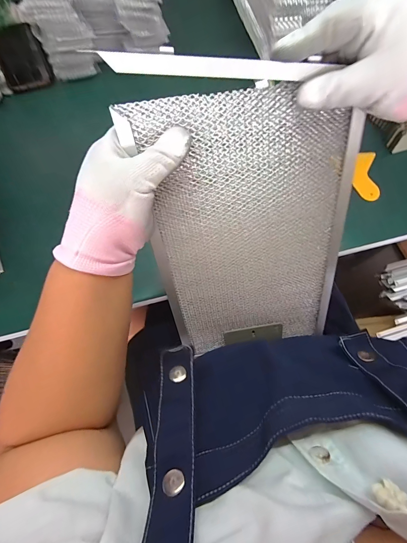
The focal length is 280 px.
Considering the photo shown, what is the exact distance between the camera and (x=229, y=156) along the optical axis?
24.5 centimetres

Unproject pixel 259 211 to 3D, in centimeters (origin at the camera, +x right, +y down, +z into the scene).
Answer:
(5.7, -6.1, 27.9)

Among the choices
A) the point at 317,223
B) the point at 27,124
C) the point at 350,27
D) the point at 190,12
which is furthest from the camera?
the point at 190,12

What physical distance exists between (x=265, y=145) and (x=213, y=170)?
0.166ft

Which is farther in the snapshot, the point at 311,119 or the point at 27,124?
the point at 27,124

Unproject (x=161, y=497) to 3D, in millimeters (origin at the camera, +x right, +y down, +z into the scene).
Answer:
(-26, 142, 178)

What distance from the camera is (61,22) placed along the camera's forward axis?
1.549 feet

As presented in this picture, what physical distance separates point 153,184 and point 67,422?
0.725 feet

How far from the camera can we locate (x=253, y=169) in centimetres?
25.4

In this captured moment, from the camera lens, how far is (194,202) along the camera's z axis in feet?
0.88

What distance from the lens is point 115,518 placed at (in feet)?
0.57

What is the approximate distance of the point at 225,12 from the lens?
0.65 meters

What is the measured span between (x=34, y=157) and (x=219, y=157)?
512 mm

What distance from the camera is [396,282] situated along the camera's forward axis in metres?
0.57

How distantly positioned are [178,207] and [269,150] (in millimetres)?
97

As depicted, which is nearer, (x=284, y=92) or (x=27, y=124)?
(x=284, y=92)

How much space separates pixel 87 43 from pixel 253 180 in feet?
1.59

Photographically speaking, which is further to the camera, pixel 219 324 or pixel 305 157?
pixel 219 324

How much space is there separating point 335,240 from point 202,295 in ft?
0.55

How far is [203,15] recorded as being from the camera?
0.67 meters

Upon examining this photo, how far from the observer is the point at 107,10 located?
50.3 centimetres

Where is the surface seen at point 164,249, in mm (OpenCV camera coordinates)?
(-39, -23, 294)

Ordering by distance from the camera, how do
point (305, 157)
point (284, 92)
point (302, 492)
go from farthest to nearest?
point (305, 157) > point (284, 92) > point (302, 492)
